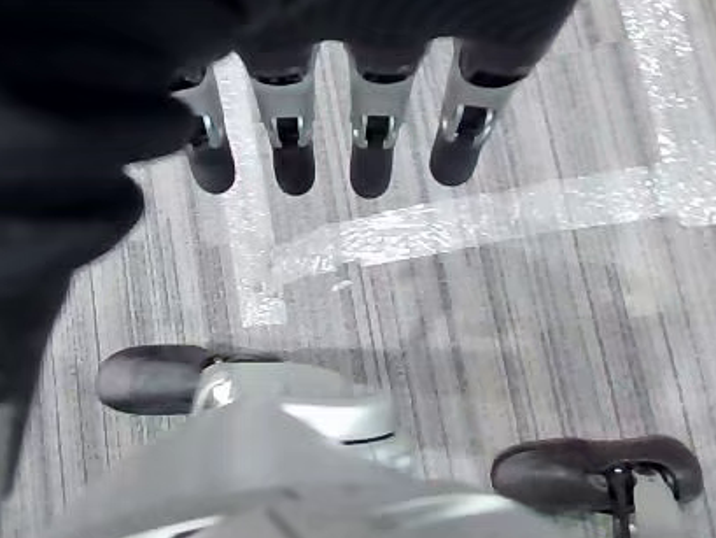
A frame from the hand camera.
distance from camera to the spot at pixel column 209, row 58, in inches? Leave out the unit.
2.7
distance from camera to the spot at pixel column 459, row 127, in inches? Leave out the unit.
6.8
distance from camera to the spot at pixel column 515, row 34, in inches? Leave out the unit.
3.8
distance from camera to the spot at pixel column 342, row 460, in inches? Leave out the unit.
8.6
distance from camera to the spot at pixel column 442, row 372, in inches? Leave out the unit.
23.8
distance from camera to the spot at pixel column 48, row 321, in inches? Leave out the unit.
2.9
